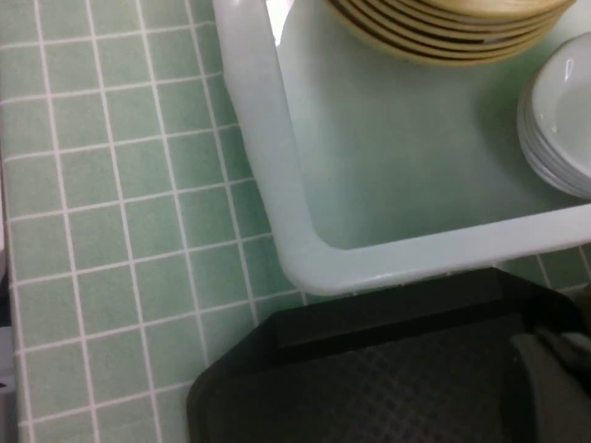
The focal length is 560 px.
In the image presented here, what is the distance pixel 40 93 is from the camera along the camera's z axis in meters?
0.462

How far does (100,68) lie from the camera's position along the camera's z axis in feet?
1.551

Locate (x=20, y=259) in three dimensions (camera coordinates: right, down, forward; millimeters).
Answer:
(-196, 28, 421)

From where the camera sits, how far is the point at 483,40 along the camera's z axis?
371 mm

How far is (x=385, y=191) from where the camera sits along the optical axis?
1.495 feet

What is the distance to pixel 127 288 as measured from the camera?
0.420 metres

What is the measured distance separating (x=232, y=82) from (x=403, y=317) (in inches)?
7.86

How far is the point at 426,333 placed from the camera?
41.7cm

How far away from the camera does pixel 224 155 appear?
0.456 meters

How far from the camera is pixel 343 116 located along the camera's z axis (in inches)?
18.66

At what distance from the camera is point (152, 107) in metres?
0.465

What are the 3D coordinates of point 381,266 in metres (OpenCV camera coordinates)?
(0.046, 0.024, 0.292)

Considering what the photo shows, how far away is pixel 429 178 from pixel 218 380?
232 millimetres

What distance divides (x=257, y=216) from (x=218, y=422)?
0.153 meters

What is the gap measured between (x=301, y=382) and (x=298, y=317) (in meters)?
0.050

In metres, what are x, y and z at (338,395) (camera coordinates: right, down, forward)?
(0.031, 0.126, 0.401)

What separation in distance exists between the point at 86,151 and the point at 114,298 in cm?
11.9

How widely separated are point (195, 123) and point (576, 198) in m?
0.325
